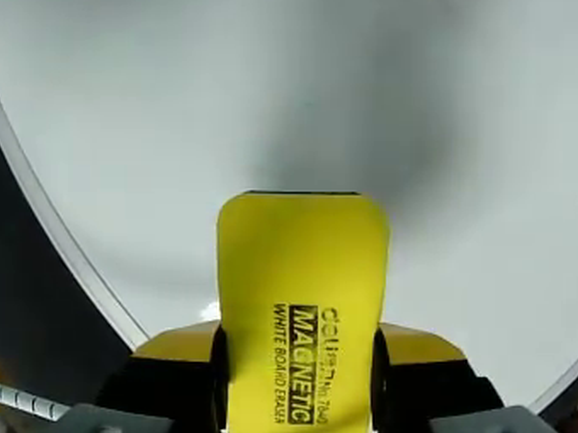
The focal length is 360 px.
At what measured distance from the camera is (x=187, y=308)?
0.197 m

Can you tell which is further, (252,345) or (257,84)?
(257,84)

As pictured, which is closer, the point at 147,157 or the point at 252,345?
the point at 252,345

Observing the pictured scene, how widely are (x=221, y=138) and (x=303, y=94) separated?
4.9 cm

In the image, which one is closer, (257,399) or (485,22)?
(257,399)

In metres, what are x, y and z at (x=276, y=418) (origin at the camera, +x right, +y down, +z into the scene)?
(-0.005, 0.068, 0.106)

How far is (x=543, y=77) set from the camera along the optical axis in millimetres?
167

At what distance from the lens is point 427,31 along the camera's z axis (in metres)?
0.169

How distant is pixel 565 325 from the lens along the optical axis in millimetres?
187

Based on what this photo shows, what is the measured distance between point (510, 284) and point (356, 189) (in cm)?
11.5

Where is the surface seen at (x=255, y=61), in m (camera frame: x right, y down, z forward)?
(-0.018, -0.082, 0.177)

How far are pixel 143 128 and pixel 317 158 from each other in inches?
3.87

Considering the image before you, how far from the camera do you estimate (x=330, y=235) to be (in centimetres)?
9.9

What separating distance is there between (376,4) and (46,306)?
0.288 m

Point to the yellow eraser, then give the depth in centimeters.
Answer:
(301, 291), 10.3 centimeters

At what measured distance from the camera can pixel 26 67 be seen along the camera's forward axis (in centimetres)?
18.5

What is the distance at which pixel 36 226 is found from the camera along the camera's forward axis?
0.650ft

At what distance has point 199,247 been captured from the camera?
192 mm
